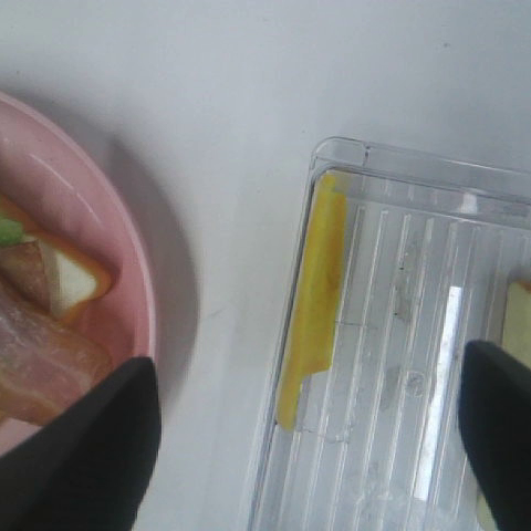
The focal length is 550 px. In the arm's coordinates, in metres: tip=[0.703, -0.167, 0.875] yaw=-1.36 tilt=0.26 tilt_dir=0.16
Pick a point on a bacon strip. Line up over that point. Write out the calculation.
Bacon strip: pixel (16, 362)
Where the gripper would land: (291, 309)
Error right in the image ≈ -0.104 m
Error up in the image ≈ -0.024 m
Image right, in the arm's axes = (cos(yaw), sin(yaw)) = (cos(-1.36), sin(-1.36)) = (0.209, -0.978)
Image up, in the arm's axes = (-sin(yaw), cos(yaw)) = (0.978, 0.209)
Move = error right · image right + error up · image up = -0.104 · (0.209, -0.978) + (-0.024) · (0.978, 0.209) = (-0.045, 0.097) m
New position = tip + move = (0.703, -0.167) + (-0.045, 0.097) = (0.658, -0.070) m
Length of the move = √((-0.045)² + 0.097²) = 0.107 m
Lined up before the move (within 0.02 m)? 0.107 ≥ 0.02, so no
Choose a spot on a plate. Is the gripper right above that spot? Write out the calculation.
Plate: pixel (1, 141)
Where the gripper would land: (291, 309)
Error right in the image ≈ -0.125 m
Error up in the image ≈ 0.062 m
Image right, in the arm's axes = (cos(yaw), sin(yaw)) = (cos(-1.36), sin(-1.36)) = (0.209, -0.978)
Image up, in the arm's axes = (-sin(yaw), cos(yaw)) = (0.978, 0.209)
Move = error right · image right + error up · image up = -0.125 · (0.209, -0.978) + 0.062 · (0.978, 0.209) = (0.035, 0.135) m
New position = tip + move = (0.703, -0.167) + (0.035, 0.135) = (0.738, -0.032) m
Length of the move = √(0.035² + 0.135²) = 0.139 m
Lined up (within 0.02 m)? 0.139 ≥ 0.02, so no
